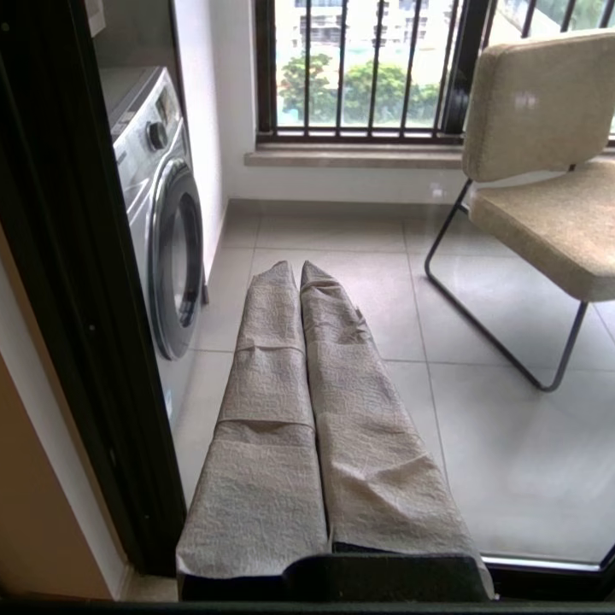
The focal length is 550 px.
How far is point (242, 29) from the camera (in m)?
1.835
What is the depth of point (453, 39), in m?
1.882
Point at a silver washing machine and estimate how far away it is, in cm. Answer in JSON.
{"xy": [140, 95], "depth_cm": 115.3}
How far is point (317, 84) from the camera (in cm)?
203.6
